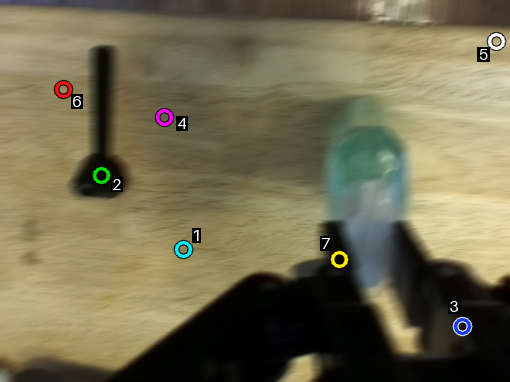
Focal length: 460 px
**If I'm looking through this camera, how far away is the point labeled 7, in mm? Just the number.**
136

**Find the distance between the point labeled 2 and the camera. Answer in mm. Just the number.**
342

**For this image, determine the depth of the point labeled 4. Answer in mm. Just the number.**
339

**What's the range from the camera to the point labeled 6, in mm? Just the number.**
346

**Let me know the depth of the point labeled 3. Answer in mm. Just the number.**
94

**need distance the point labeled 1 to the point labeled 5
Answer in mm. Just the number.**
269

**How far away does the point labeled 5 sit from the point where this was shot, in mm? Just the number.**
282

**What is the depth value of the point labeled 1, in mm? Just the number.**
373

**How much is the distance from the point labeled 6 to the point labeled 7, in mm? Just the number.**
283

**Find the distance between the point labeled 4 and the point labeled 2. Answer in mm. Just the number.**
62

